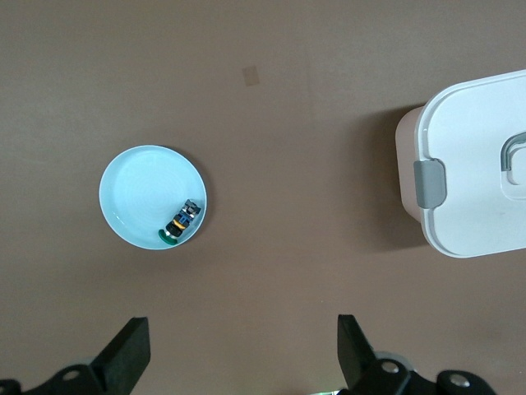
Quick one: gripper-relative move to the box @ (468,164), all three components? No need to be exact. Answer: Right by 11 inches, up by 3 inches, forward by 10 inches.
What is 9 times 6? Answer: 54
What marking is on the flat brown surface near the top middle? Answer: A small, slightly darker square patch
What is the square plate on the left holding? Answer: The plate is round; it holds a small toy-like object
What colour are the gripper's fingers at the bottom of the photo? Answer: Black
